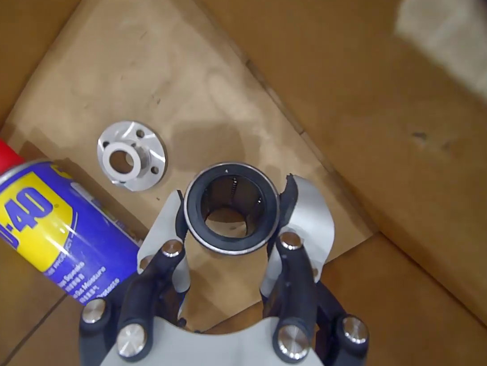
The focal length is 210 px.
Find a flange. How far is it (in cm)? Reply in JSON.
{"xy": [132, 154], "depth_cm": 15.2}
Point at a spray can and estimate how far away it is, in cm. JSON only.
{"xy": [43, 229], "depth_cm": 13.7}
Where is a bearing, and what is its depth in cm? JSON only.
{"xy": [212, 240], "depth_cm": 9.9}
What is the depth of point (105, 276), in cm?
14.8
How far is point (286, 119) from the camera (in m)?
0.157
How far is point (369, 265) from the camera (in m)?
0.163
